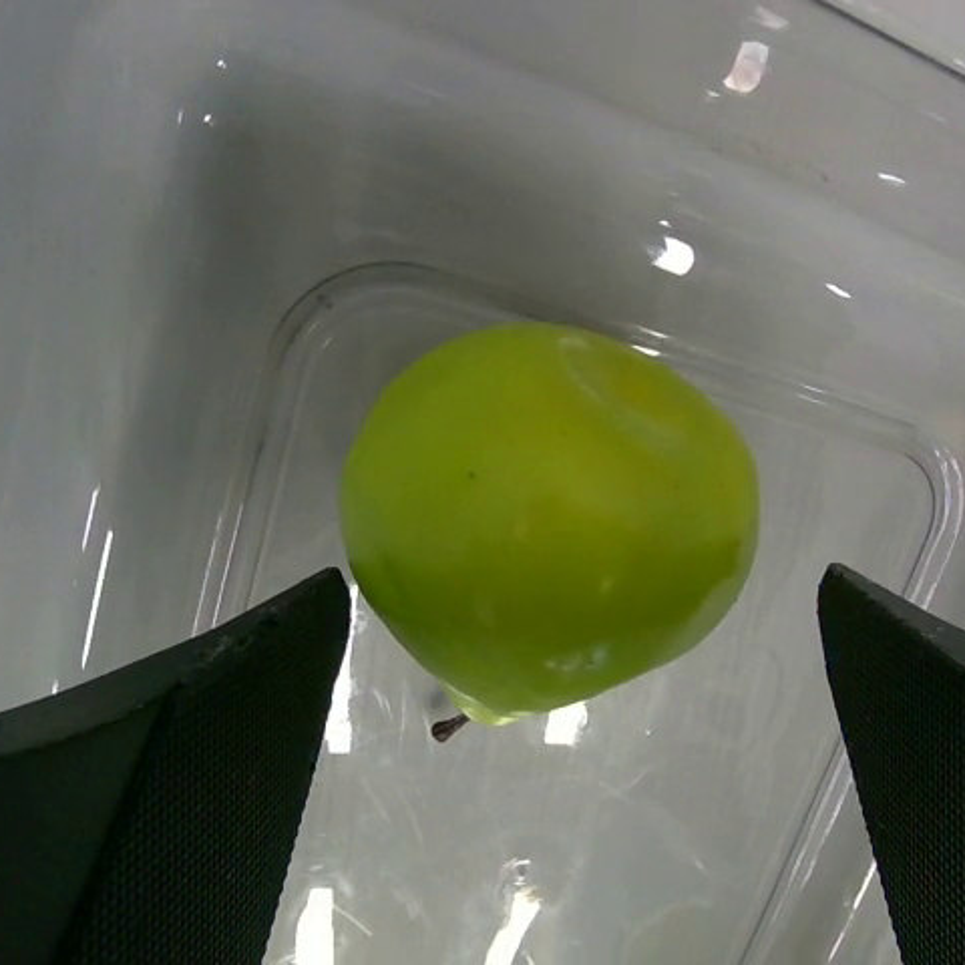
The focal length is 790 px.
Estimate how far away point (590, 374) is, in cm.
12.6
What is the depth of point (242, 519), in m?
0.17
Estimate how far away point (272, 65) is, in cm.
14.0
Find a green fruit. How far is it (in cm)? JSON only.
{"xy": [549, 497], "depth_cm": 11.5}
